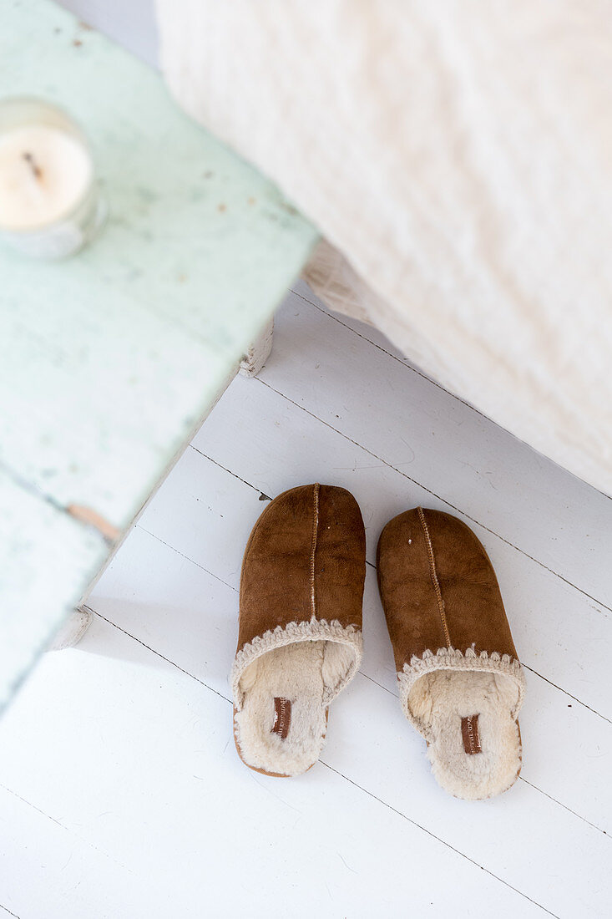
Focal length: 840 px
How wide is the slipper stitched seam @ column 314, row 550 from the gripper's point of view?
0.5 cm.
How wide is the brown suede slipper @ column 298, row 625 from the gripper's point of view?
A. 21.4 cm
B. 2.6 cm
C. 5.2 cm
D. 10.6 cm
D
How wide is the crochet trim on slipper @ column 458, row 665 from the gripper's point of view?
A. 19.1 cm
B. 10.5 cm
B
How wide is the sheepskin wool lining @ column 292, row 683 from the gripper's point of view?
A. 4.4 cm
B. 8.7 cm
B
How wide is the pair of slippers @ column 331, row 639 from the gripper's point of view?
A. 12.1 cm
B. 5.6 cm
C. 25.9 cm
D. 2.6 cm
C
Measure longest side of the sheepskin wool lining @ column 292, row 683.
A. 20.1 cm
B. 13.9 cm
B
